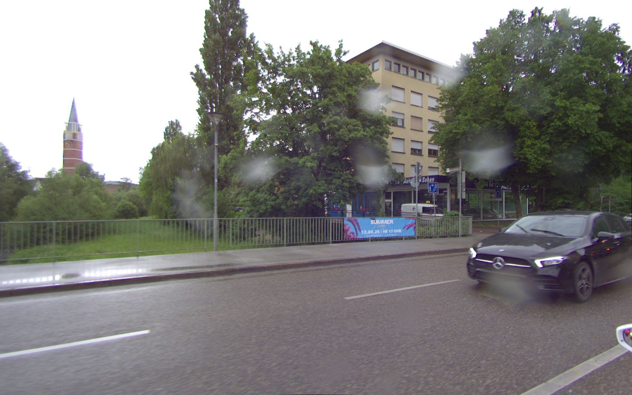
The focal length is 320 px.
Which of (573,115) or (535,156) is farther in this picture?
(535,156)

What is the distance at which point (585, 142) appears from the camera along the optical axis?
19.9 metres

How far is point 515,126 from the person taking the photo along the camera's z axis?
72.9ft

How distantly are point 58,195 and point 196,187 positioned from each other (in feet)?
64.6

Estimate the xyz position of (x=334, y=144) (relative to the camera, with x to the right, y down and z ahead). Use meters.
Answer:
(1.03, -3.39, 20.74)

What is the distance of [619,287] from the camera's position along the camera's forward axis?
5.98 meters

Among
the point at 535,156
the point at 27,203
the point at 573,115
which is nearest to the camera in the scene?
the point at 573,115

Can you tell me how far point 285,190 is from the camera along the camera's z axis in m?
19.3

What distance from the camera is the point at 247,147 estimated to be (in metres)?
29.1

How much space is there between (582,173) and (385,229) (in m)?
19.0

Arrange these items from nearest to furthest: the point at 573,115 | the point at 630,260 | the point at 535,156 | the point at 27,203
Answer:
1. the point at 630,260
2. the point at 573,115
3. the point at 535,156
4. the point at 27,203

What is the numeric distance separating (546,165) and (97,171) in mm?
77358

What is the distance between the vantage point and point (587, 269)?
18.2 ft

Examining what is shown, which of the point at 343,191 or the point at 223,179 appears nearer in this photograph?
the point at 343,191

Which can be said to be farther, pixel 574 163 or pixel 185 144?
pixel 185 144

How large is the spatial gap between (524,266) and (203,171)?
48.6m

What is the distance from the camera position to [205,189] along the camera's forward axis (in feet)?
165

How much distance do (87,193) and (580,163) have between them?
58866mm

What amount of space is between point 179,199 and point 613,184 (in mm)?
64567

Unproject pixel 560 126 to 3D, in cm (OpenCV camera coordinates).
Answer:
(1470, -429, 1971)

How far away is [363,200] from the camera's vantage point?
37.0 metres

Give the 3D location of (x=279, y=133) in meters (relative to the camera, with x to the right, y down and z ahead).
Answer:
(-2.47, -4.11, 20.74)

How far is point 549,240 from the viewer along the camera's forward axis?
18.4 feet
